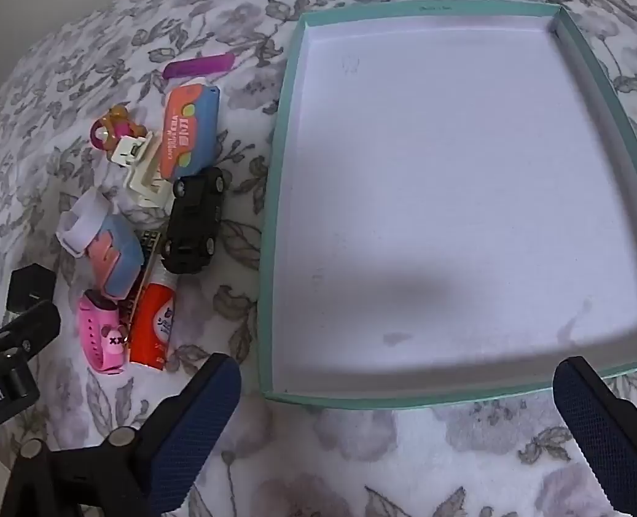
the spot at pixel [520, 514] depth (from camera) = 143 mm
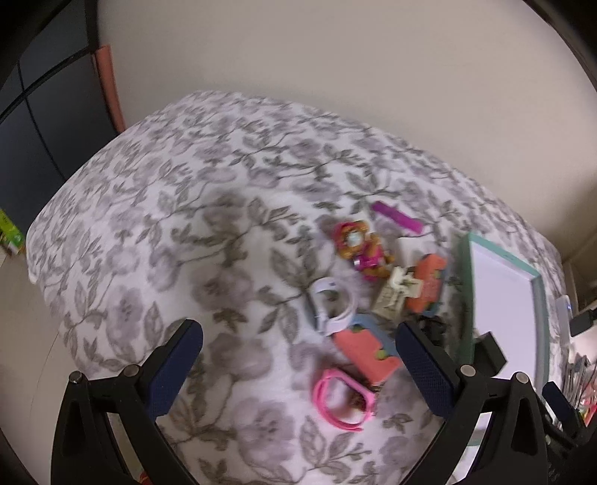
the spot at pixel [205, 273] depth (from camera) = 246 mm
